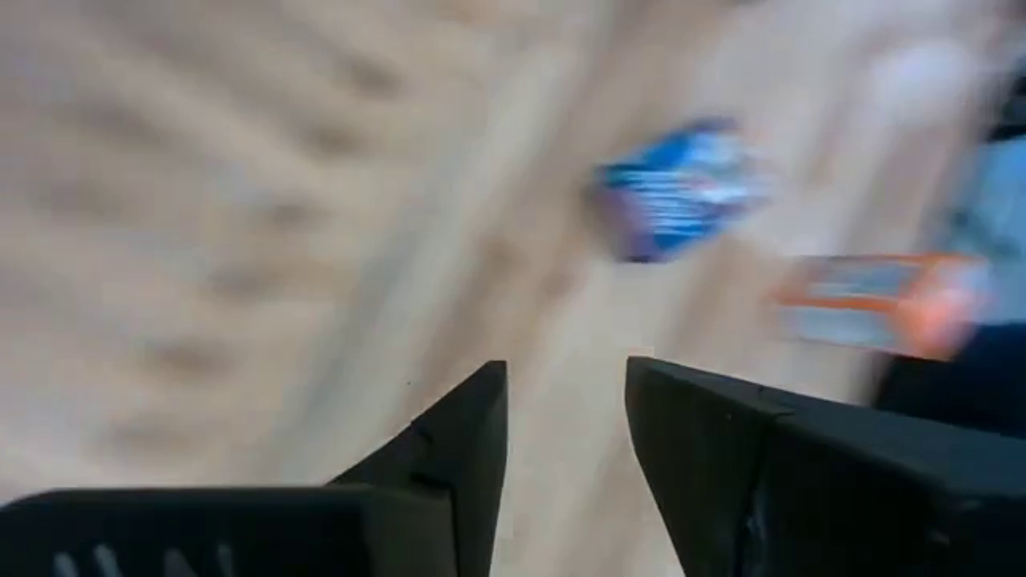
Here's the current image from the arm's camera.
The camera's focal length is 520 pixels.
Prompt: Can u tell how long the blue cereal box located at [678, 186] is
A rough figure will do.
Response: I'd put the blue cereal box located at [678, 186] at 12cm.

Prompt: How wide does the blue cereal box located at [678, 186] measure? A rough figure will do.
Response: Probably around 8cm.

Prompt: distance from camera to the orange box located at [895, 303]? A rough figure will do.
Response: 37cm, roughly.

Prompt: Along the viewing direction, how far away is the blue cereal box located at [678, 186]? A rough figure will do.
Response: 37cm, roughly.

